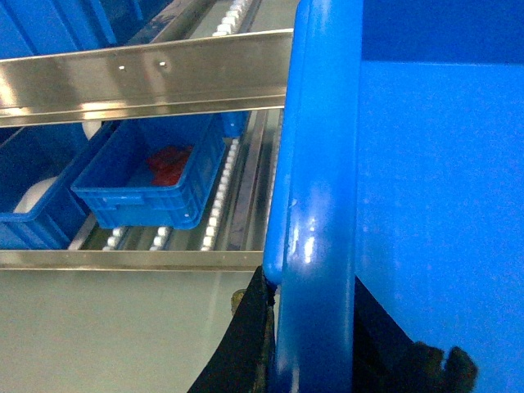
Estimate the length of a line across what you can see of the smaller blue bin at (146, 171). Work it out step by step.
True span: about 37.6 cm
Edge pixels: (83, 171), (216, 171)
Span in the image = 216 - 83 = 133 px
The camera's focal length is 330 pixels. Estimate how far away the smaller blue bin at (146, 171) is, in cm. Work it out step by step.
Distance from the camera = focal length * true span / span in the image = 330 * 37.6 / 133 = 93.3 cm
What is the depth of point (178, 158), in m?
1.129
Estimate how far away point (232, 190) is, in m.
1.025
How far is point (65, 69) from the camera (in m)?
0.446
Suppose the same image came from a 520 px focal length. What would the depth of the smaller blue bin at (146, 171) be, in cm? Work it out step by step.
Distance from the camera = focal length * true span / span in the image = 520 * 37.6 / 133 = 147.0 cm
